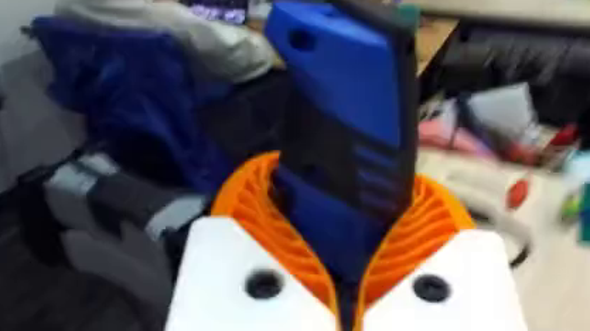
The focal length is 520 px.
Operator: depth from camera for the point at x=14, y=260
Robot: roughly 2.12 metres
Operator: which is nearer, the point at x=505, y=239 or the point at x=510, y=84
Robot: the point at x=505, y=239
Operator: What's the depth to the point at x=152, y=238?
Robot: roughly 0.45 metres
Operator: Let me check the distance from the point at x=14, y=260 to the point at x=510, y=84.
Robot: roughly 2.46 metres
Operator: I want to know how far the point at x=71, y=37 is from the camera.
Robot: roughly 1.57 metres
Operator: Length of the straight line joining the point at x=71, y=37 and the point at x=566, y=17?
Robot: roughly 1.72 metres
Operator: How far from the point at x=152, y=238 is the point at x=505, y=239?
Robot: roughly 0.48 metres
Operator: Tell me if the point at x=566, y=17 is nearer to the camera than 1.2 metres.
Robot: no
